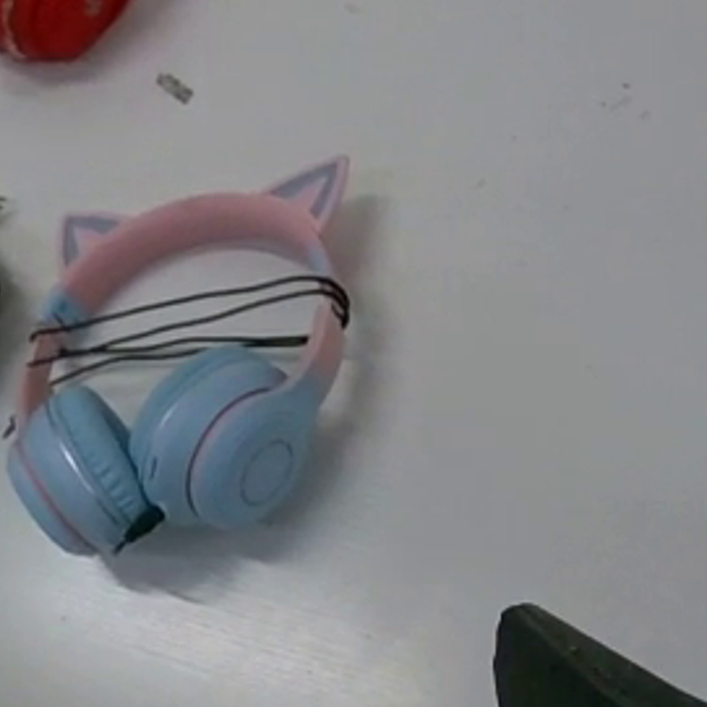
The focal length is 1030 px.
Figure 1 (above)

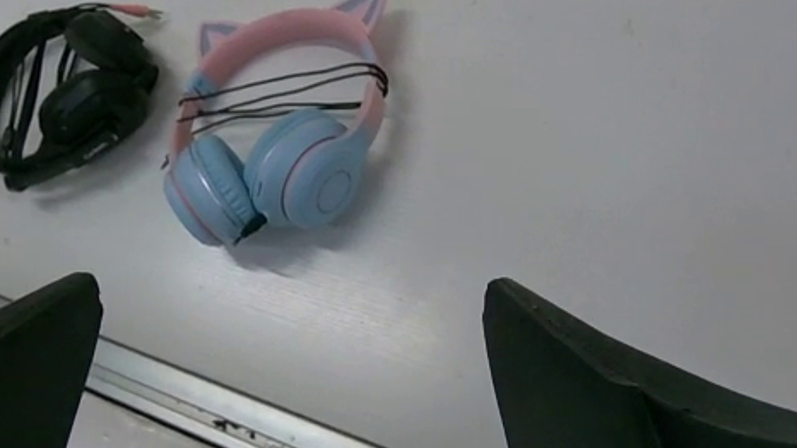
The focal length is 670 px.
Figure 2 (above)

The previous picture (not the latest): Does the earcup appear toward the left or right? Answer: Left
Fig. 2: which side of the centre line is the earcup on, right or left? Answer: Left
